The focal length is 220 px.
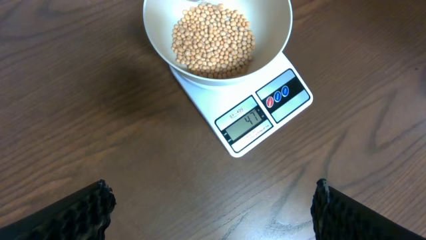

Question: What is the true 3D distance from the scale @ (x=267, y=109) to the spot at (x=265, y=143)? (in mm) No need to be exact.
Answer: 50

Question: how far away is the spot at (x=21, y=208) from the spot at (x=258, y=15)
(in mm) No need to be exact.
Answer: 408

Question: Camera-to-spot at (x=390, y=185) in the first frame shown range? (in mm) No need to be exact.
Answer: 317

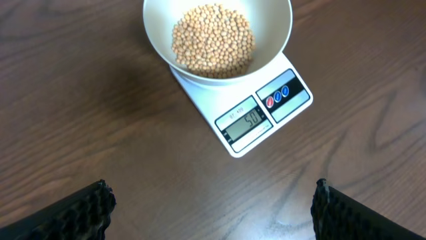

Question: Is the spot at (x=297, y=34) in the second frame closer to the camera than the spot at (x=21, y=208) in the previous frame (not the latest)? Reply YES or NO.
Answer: NO.

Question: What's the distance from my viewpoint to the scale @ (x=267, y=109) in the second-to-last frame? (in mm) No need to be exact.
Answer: 310

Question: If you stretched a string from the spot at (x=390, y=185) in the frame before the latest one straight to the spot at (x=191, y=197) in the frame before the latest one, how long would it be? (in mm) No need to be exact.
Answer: 293

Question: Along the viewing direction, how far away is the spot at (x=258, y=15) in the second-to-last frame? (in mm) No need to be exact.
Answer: 294

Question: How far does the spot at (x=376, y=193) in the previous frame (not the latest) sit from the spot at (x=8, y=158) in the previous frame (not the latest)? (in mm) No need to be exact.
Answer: 522

